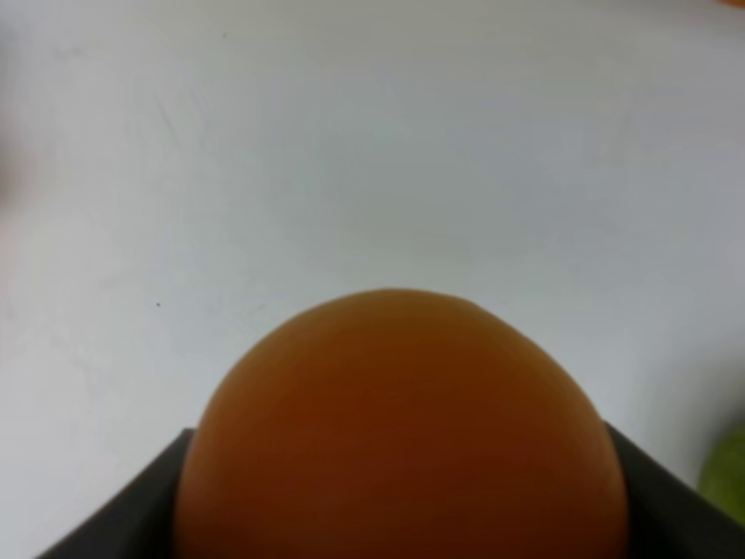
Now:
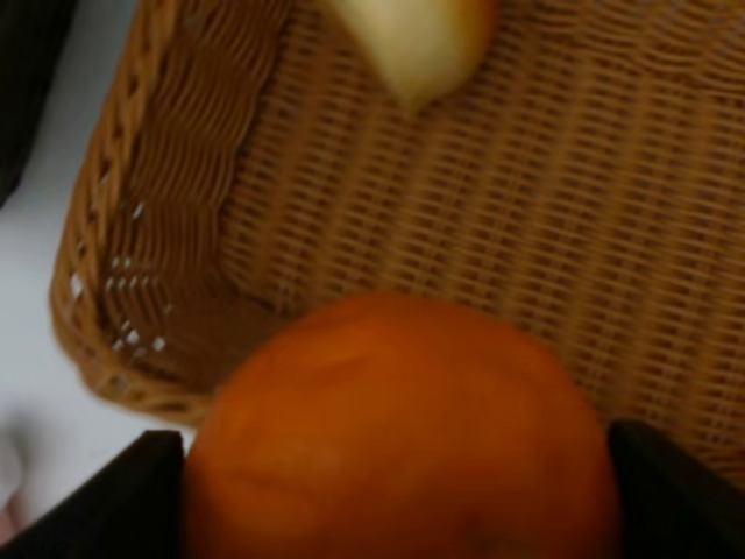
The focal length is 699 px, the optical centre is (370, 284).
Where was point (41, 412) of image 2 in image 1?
out of view
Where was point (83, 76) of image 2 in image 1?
out of view
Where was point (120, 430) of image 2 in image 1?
[97, 60]
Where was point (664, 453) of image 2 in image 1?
on the gripper
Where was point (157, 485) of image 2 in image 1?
on the gripper
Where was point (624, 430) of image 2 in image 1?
on the gripper
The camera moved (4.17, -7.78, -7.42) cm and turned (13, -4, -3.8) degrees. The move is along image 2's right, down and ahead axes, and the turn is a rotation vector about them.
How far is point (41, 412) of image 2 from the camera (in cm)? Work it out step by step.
Same point in image 1: out of view, so can't triangulate
Depth ≈ 28.1 cm
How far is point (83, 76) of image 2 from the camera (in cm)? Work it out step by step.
Same point in image 1: out of view, so can't triangulate
Depth ≈ 28.6 cm
